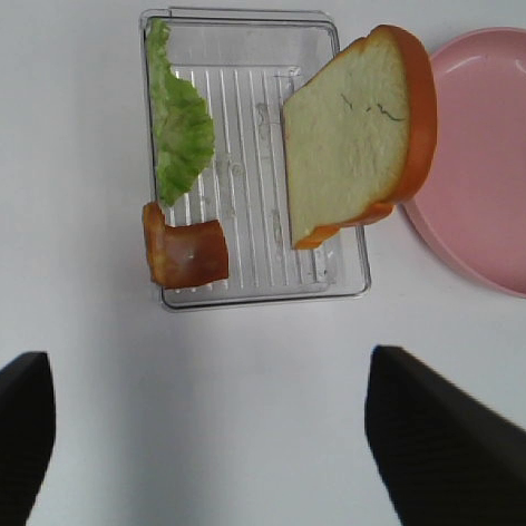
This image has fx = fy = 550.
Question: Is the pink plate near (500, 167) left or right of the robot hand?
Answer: right

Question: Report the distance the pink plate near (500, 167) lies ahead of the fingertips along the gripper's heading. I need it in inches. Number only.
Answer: 13

